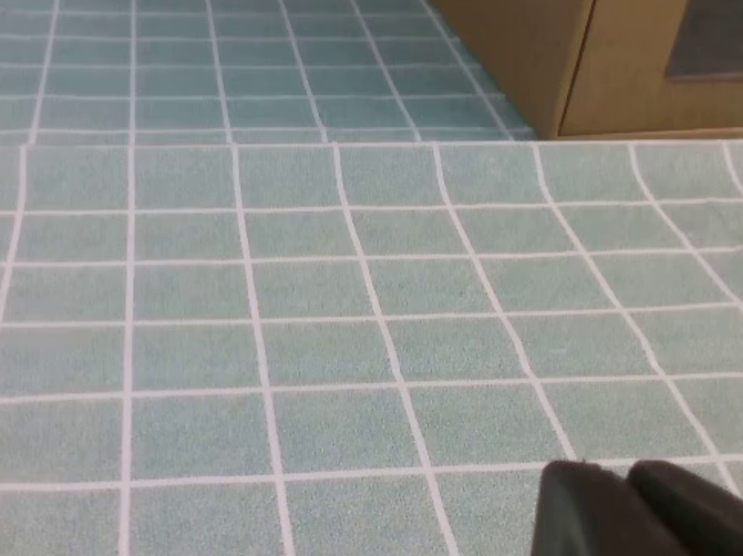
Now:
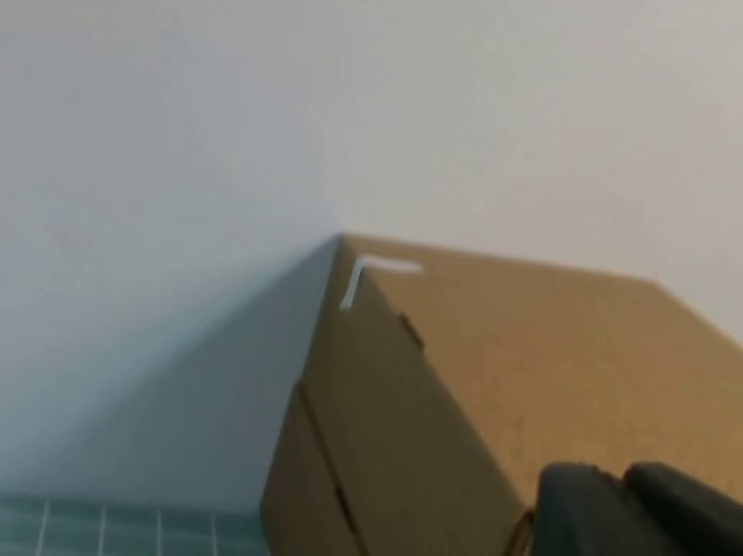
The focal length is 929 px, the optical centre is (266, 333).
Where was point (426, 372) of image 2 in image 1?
out of view
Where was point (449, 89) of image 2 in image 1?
out of view
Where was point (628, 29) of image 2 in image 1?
out of view
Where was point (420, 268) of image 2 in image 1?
out of view
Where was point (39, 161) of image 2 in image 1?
out of view
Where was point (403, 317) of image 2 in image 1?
out of view
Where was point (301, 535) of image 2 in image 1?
out of view
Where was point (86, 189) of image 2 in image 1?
out of view
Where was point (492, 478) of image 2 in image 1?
out of view
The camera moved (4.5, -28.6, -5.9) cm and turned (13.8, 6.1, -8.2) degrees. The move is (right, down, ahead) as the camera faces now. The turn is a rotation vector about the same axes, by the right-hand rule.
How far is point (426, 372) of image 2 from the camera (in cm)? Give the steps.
In image 1: out of view, so can't triangulate
Depth by eye ≈ 55.8 cm
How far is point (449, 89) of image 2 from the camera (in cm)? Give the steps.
In image 1: out of view, so can't triangulate
Depth by eye ≈ 69.1 cm
